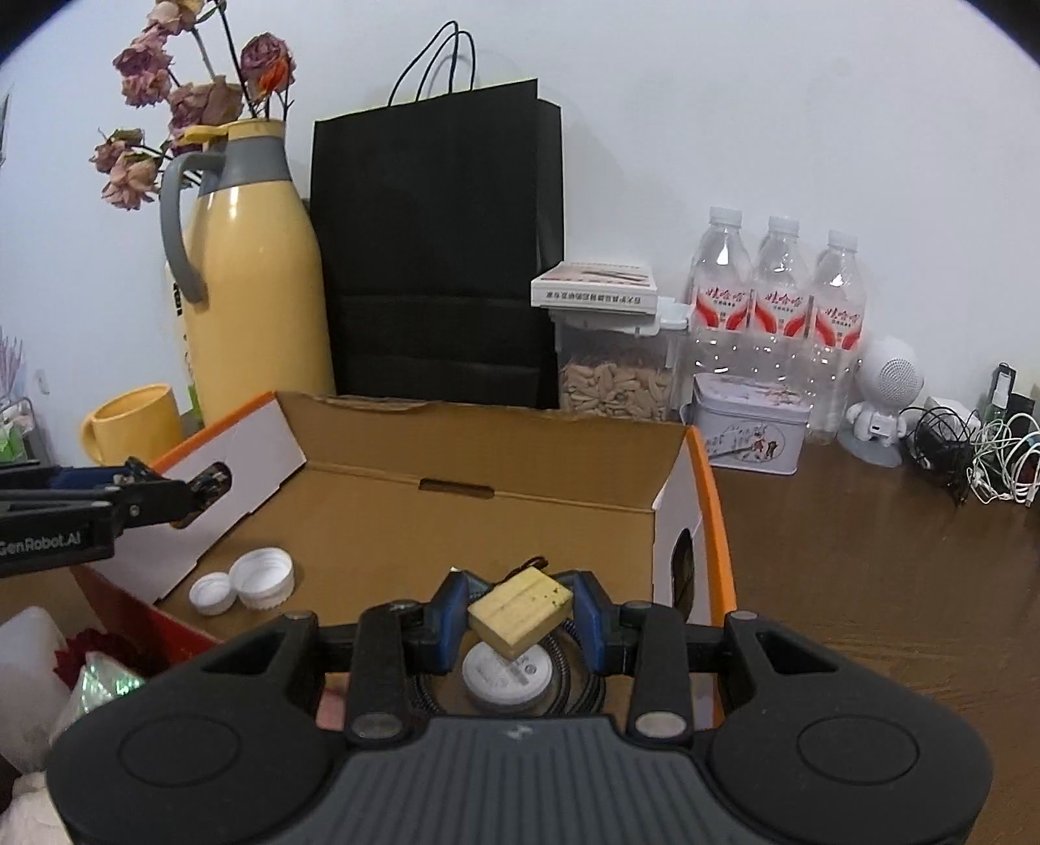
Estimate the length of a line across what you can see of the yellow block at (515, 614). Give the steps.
Physical size ≈ 2.9 cm
Opposite edges: (482, 639), (560, 582)
Size in pixels = √((560 − 482)² + (639 − 582)²) = 97 px
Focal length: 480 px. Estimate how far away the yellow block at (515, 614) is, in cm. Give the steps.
Depth = focal length × physical size ÷ size in pixels = 480 × 2.9 ÷ 97 = 14.4 cm
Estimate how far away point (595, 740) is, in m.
0.05
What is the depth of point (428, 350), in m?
0.45
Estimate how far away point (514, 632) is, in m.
0.13
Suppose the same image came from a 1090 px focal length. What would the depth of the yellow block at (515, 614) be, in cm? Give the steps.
Depth = focal length × physical size ÷ size in pixels = 1090 × 2.9 ÷ 97 = 32.6 cm
